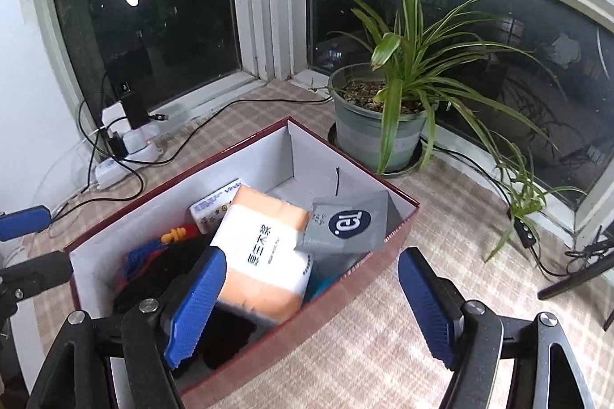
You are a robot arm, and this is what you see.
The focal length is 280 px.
From the lens, the orange-and-white tissue pack at (259, 234) is about 23 cm away.
Between the charging block at (107, 174) and the potted spider plant at (385, 101), the greater distance from the camera belongs to the charging block.
The estimated width of the orange-and-white tissue pack at (259, 234) is 8 cm.
